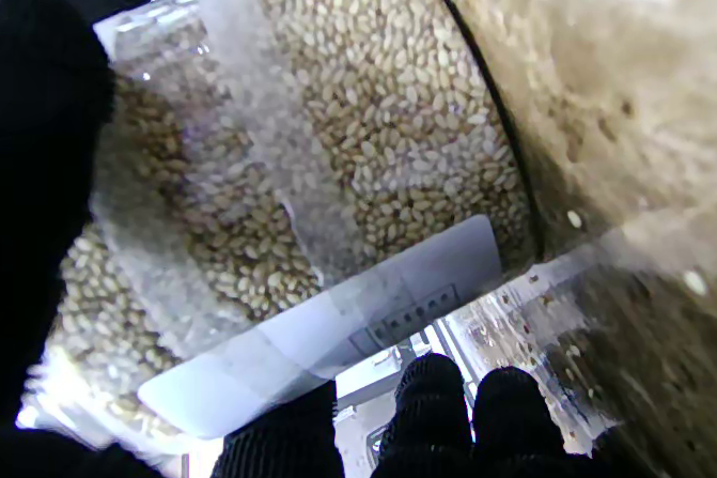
Give the true size of the white label along its longest axis. In cm, please. A rough figure will do.
=> 6
